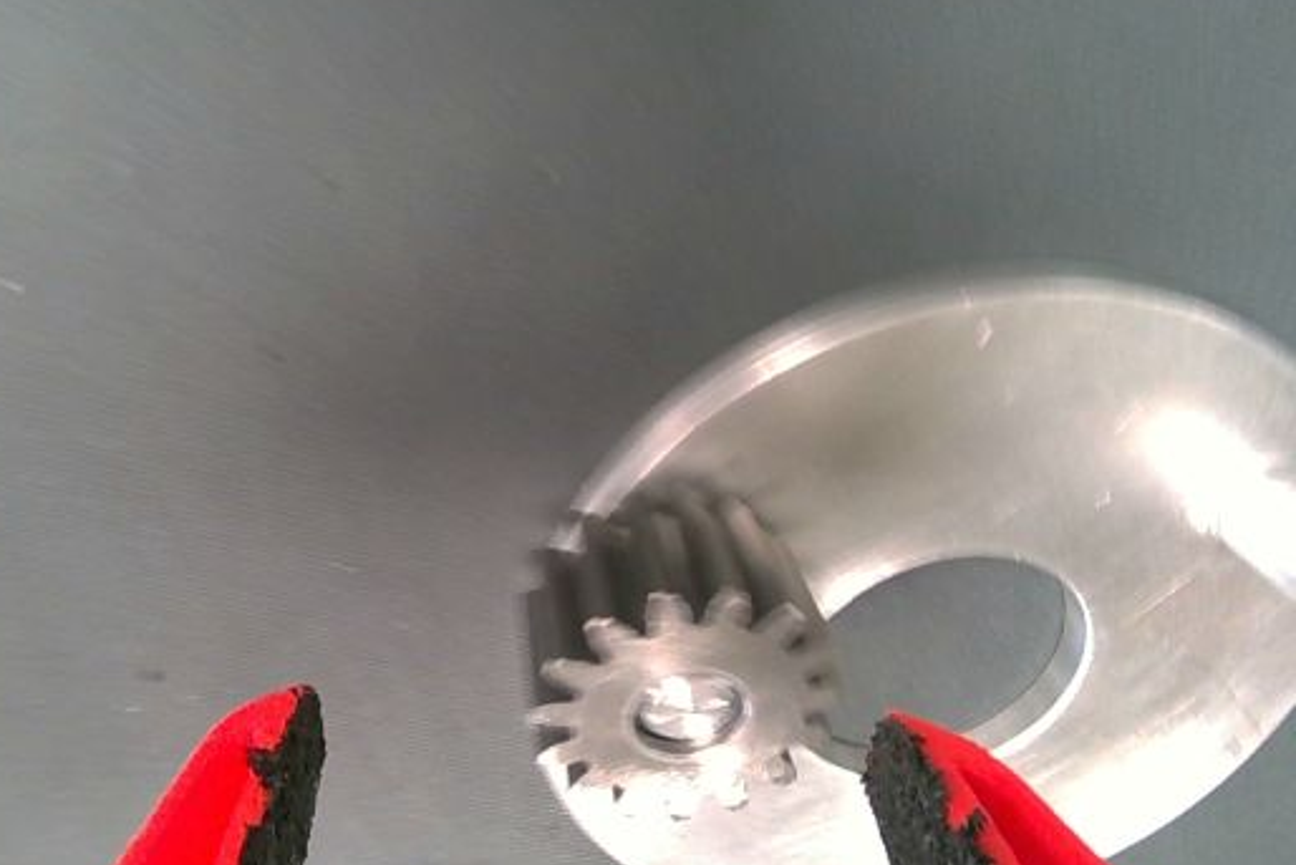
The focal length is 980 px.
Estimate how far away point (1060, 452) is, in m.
0.143
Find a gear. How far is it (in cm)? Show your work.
Position in the image: (694, 712)
Opposite edges: (530, 715), (832, 694)
Size in pixels = √((832 - 530)² + (715 - 694)²) = 303 px
Real size ≈ 4.0 cm
Distance from the camera = focal length × real size / size in pixels = 980 × 4.0 / 303 = 12.9 cm
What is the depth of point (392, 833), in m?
0.188
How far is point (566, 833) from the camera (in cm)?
19.0
